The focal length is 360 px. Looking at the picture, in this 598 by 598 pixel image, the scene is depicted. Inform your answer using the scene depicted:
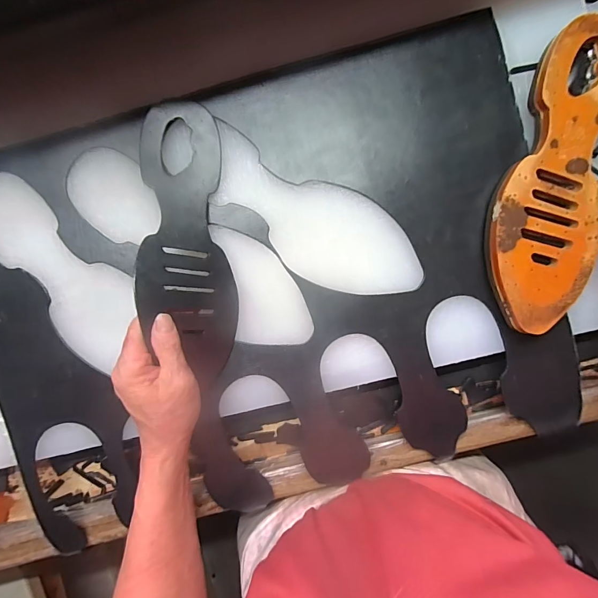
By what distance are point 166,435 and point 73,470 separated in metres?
0.197

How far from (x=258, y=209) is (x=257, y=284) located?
0.076 metres

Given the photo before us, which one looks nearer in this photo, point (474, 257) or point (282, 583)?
point (282, 583)

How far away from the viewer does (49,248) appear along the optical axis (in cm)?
35.7

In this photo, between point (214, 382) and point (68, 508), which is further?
point (68, 508)

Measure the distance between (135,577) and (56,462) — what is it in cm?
18.3

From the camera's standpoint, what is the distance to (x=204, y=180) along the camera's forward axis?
35.7 cm

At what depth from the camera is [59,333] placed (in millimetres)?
356

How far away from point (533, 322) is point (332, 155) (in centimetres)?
25.4

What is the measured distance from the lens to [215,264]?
349mm

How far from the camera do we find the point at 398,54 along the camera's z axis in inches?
14.59

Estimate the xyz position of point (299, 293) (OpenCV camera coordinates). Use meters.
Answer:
(0.000, -0.005, 0.365)

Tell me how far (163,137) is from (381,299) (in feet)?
0.889

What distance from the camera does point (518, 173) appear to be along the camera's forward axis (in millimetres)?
348

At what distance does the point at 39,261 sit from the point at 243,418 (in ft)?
0.899

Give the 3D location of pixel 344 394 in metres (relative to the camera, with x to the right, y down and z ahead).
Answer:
(0.052, 0.110, 0.406)

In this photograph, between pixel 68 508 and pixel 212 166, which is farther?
pixel 68 508

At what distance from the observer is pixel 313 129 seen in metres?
0.364

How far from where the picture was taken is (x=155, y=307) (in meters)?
0.308

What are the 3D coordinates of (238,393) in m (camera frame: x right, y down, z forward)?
(-0.063, 0.099, 0.363)

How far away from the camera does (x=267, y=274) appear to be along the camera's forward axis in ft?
1.192

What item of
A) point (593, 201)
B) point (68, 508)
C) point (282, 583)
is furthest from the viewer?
point (68, 508)

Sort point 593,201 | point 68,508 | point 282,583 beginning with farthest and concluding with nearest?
point 68,508 > point 593,201 > point 282,583
